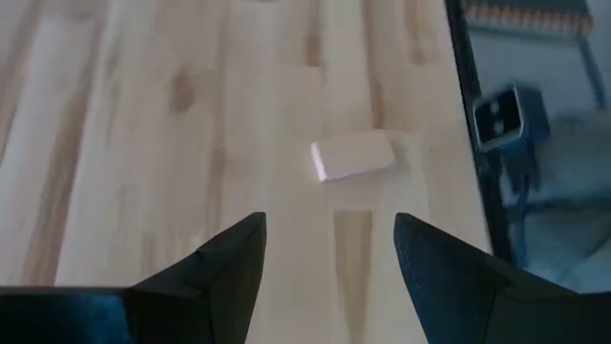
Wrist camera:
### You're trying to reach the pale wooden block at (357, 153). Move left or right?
right

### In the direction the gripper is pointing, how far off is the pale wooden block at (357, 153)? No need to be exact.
6in

